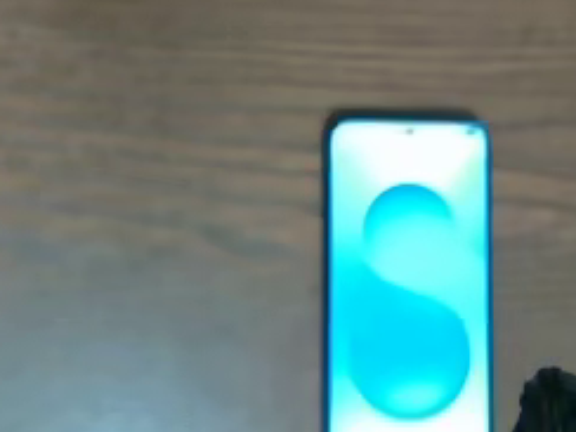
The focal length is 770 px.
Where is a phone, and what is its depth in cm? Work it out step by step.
Position in the image: (404, 156)
Edge pixels: (326, 299), (489, 299)
Apparent size = 489 - 326 = 163 px
True size ≈ 7.3 cm
Distance from the camera = focal length * true size / apparent size = 770 * 7.3 / 163 = 34.5 cm
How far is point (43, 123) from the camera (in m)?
0.323
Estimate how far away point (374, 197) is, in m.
0.333
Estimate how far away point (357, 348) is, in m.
0.328
